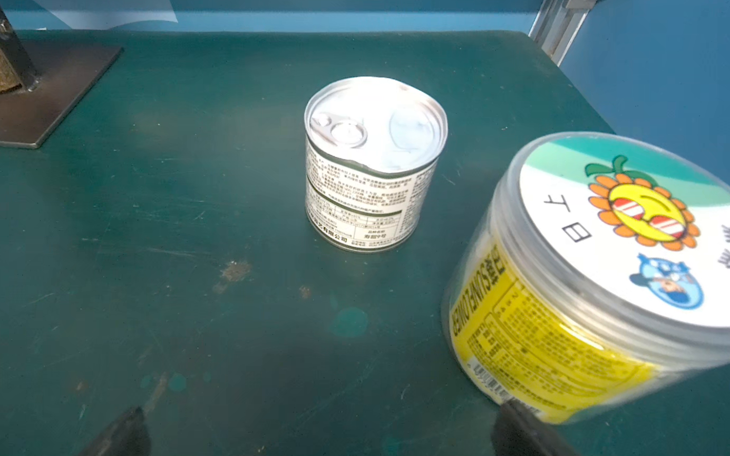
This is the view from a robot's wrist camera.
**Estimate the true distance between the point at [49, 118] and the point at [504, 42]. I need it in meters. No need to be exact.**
0.46 metres

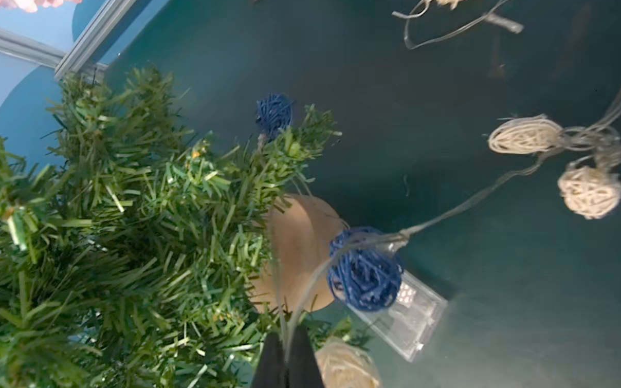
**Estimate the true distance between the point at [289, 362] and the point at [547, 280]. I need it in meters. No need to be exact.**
0.23 metres

